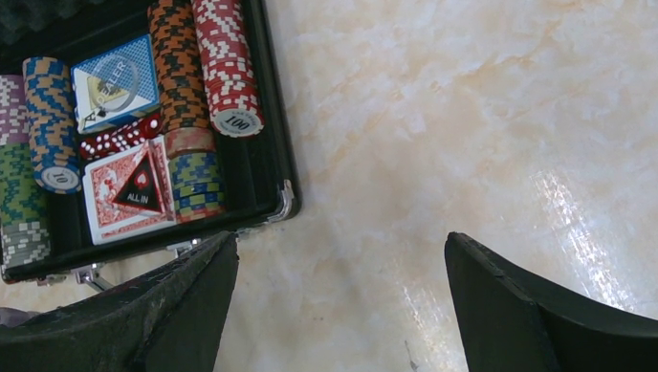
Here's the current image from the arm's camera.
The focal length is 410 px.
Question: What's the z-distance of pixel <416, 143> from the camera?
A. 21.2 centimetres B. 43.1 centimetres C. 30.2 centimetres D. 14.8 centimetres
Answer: C.

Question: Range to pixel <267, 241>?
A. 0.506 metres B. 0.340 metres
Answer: B.

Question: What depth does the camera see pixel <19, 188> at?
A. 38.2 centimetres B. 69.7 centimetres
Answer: A.

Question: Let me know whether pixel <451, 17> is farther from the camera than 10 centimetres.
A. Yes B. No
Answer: A.

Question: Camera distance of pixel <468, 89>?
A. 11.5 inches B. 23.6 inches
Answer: A.

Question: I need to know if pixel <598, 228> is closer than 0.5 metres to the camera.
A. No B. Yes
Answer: B.

